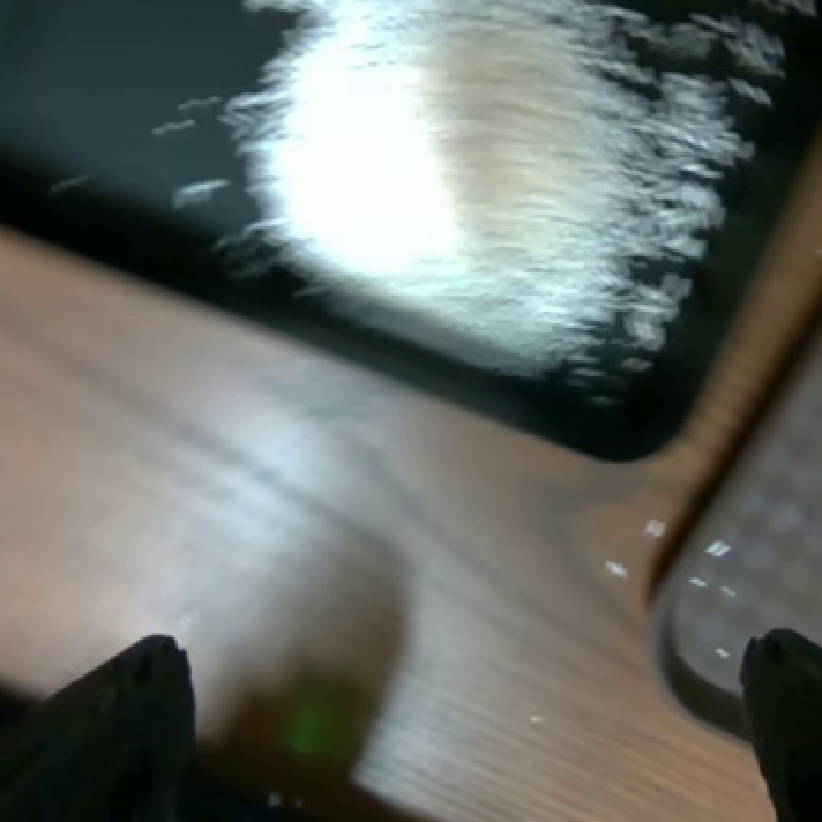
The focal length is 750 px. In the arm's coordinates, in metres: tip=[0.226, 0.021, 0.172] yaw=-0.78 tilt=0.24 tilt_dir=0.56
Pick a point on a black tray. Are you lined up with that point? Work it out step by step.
Black tray: pixel (12, 86)
Spot straight below the gripper: (432, 402)
Gap right in the image: about -0.137 m
Gap up in the image: about 0.102 m
Image right, in the arm's axes = (cos(yaw), sin(yaw)) = (cos(-0.78), sin(-0.78)) = (0.711, -0.703)
Image up, in the arm's axes = (-sin(yaw), cos(yaw)) = (0.703, 0.711)
Move = gap right * image right + gap up * image up = -0.137 * (0.711, -0.703) + 0.102 * (0.703, 0.711) = (-0.026, 0.169) m
Goal = tip + move = (0.226, 0.021) + (-0.026, 0.169) = (0.200, 0.190) m
Distance to move = sqrt((-0.026)^2 + 0.169^2) = 0.171 m
Lined up (within 0.02 m)? 0.171 >= 0.02, so no
